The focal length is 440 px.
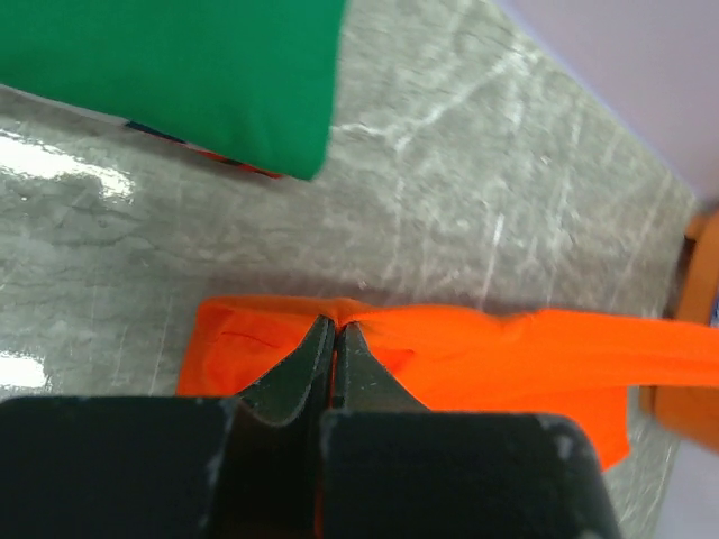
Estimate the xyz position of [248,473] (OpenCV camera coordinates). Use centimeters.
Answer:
(-1.1, 2.0, 4.3)

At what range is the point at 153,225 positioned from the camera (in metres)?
0.268

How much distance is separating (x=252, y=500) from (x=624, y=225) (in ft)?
2.095

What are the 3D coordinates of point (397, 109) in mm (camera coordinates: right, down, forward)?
(31, -130, 350)

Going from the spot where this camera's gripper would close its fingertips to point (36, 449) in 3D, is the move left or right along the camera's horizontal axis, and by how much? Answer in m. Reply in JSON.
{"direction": "left", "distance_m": 0.017}

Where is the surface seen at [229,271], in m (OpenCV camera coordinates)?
(-0.087, -0.001, 0.297)

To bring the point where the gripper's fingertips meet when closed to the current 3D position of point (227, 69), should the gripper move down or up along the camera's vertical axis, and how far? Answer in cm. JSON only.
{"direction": "up", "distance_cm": 10.7}

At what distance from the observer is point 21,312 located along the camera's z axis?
9.39 inches

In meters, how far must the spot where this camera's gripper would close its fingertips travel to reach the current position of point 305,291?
0.185

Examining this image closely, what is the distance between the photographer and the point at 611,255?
1.841ft

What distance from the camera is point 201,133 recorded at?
0.632 ft

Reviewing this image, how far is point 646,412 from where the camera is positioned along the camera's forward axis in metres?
0.676

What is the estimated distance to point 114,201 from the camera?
0.834 ft

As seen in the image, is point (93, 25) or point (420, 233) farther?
point (420, 233)

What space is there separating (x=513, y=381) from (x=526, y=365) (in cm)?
2.2

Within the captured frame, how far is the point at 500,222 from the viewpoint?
0.437m

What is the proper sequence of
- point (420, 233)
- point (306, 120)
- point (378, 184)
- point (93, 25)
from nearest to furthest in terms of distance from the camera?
point (93, 25) → point (306, 120) → point (378, 184) → point (420, 233)

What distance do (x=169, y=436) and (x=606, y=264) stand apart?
2.033ft

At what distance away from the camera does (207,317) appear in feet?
0.888

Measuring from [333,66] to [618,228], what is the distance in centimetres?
48.1

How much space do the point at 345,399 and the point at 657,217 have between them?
27.14 inches

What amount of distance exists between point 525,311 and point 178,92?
1.352 ft

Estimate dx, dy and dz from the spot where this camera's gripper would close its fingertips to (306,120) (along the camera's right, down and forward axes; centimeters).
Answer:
(-2.0, -9.5, 7.4)

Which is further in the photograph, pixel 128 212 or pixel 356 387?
pixel 128 212

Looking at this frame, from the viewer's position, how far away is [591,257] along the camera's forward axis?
536 mm

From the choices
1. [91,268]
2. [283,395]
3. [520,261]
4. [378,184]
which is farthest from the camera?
[520,261]

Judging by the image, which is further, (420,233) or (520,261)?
(520,261)
